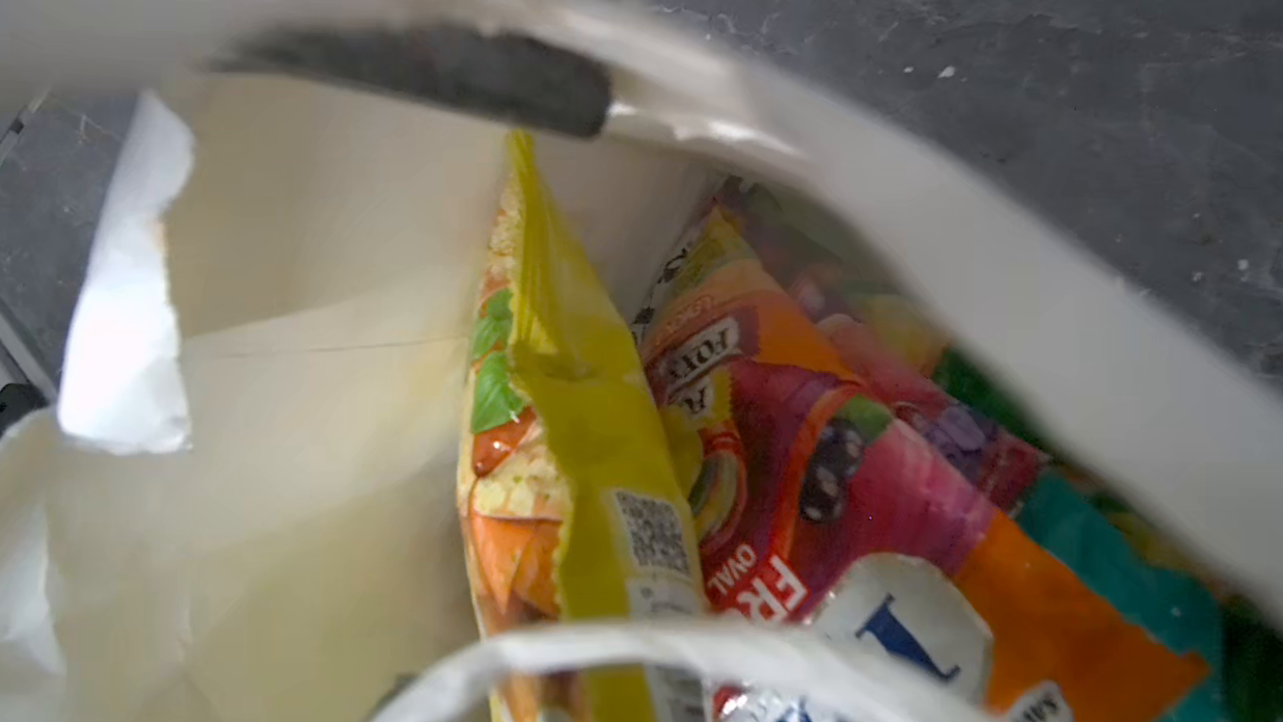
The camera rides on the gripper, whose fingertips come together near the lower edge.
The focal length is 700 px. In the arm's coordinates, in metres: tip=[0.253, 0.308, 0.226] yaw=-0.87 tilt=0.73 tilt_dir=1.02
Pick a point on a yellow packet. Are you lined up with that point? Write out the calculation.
Yellow packet: pixel (574, 509)
Where the gripper would land if lowered vertically: (761, 561)
Offset right in the picture ≈ -0.016 m
Offset up in the picture ≈ 0.025 m
Picture right, in the arm's axes = (cos(yaw), sin(yaw)) = (cos(-0.87), sin(-0.87)) = (0.645, -0.764)
Picture up, in the arm's axes = (-sin(yaw), cos(yaw)) = (0.764, 0.645)
Move = offset right · picture right + offset up · picture up = -0.016 · (0.645, -0.764) + 0.025 · (0.764, 0.645) = (0.009, 0.028) m
Goal = tip + move = (0.253, 0.308) + (0.009, 0.028) = (0.262, 0.336) m
Length of the move = √(0.009² + 0.028²) = 0.029 m
Lined up (within 0.02 m)? 0.029 ≥ 0.02, so no
